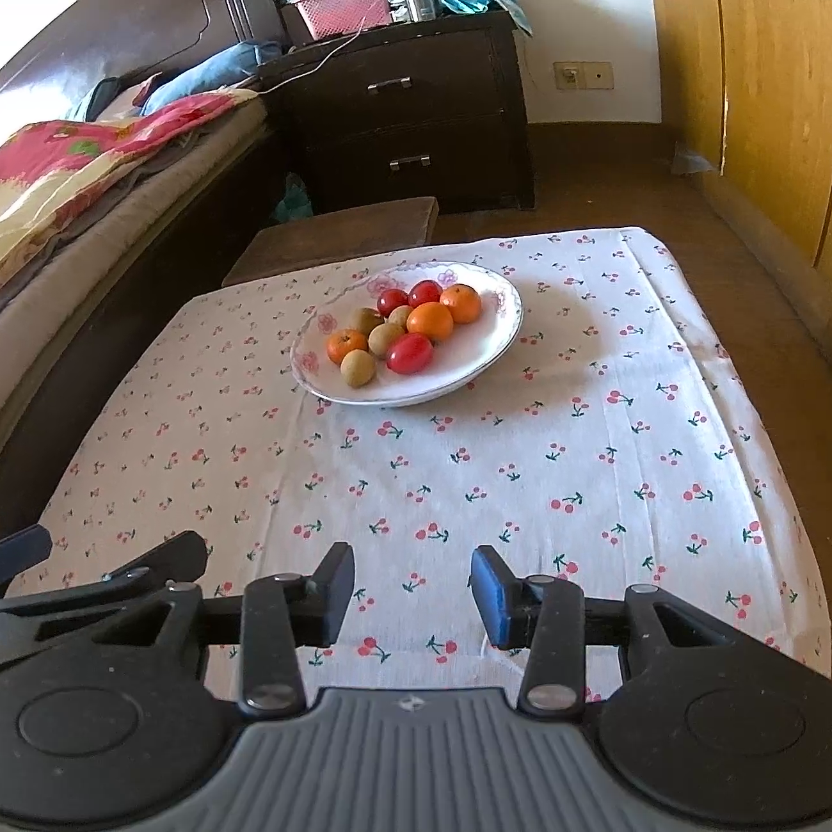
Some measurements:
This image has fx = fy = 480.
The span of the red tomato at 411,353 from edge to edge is 3.5 cm.
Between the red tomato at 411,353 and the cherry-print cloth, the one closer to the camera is the cherry-print cloth.
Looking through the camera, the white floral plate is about 36.3 cm away.
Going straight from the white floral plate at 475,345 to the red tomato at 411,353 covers 5.3 cm.
